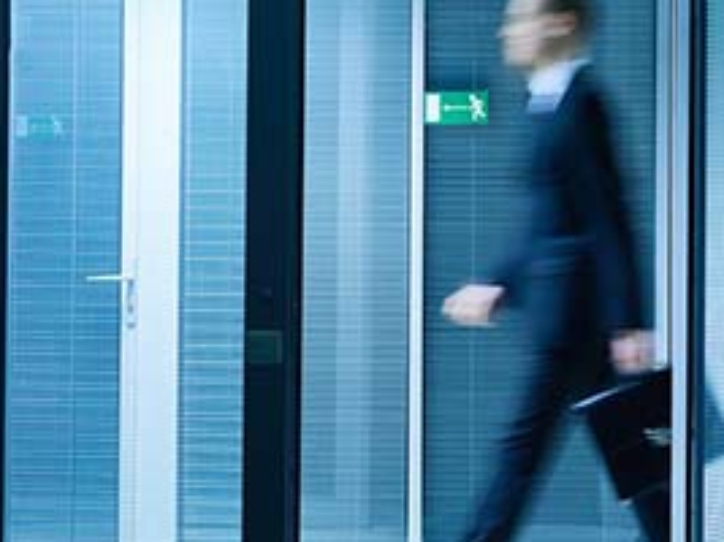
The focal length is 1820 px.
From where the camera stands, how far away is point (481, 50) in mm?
5564

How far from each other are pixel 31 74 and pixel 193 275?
62 centimetres

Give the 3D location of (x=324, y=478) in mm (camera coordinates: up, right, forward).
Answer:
(-641, -117, 5630)

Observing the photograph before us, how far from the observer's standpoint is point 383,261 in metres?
5.59

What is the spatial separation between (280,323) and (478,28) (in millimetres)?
1616

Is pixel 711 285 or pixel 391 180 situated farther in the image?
pixel 391 180

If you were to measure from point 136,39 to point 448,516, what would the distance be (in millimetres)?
2016

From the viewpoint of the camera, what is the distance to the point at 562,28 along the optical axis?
16.1 feet

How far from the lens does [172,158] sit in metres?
4.35

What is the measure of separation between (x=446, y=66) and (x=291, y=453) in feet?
5.49

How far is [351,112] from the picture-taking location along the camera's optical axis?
5.56 m

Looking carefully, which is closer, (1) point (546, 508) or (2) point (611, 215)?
(2) point (611, 215)

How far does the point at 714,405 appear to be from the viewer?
4162 millimetres

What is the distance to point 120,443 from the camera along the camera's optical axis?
14.2 ft

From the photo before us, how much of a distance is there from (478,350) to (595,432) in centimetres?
105

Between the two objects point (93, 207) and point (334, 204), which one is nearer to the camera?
point (93, 207)

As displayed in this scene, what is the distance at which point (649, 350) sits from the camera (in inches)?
185

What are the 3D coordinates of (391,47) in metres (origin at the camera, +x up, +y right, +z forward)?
(0.68, 0.09, 5.55)

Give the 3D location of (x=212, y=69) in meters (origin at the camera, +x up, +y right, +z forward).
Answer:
(0.48, -0.36, 4.35)

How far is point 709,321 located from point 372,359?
1.62m

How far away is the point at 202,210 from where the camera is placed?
435 centimetres
